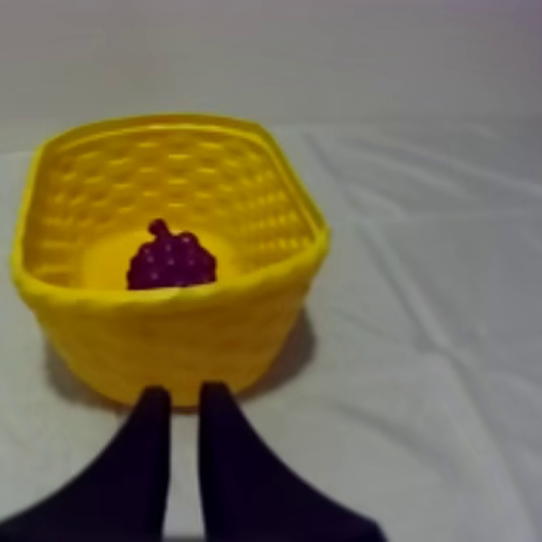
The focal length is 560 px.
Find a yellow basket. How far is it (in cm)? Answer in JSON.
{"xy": [189, 170], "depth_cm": 46.5}
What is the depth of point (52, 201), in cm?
41.3
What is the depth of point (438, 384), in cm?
35.7
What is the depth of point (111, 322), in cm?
27.6
